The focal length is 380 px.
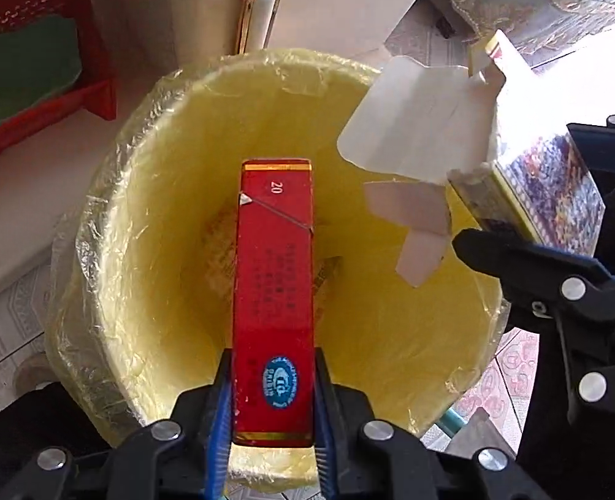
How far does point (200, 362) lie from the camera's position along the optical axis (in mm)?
270

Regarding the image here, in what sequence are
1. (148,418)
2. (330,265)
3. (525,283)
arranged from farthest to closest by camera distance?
(330,265)
(148,418)
(525,283)

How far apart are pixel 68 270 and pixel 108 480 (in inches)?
5.49

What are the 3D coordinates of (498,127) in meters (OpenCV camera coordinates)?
(0.054, -0.034, 0.092)

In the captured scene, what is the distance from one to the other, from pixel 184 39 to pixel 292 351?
0.752ft

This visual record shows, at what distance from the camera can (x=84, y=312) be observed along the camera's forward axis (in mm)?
160

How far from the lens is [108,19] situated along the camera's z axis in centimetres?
32.7

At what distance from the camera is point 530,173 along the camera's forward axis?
97 mm

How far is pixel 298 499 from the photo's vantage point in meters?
0.46

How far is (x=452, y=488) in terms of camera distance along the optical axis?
6.3cm

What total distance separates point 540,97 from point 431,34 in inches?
24.81

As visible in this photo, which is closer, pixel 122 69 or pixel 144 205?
pixel 144 205

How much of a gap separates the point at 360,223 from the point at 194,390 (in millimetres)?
276

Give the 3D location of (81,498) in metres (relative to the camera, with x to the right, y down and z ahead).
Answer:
(-0.046, 0.051, 0.055)

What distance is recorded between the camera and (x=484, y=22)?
46.1 cm

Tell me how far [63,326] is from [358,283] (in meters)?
0.29

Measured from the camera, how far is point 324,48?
0.35m

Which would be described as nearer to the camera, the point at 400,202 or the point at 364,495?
the point at 364,495

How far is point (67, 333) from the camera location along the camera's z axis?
0.16 metres

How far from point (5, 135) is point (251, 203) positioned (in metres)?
0.29

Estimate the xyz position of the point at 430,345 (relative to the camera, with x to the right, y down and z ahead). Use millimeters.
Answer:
(89, 67, 255)

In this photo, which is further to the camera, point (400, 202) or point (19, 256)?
point (19, 256)

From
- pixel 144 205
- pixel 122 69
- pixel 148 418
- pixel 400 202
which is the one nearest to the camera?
pixel 400 202
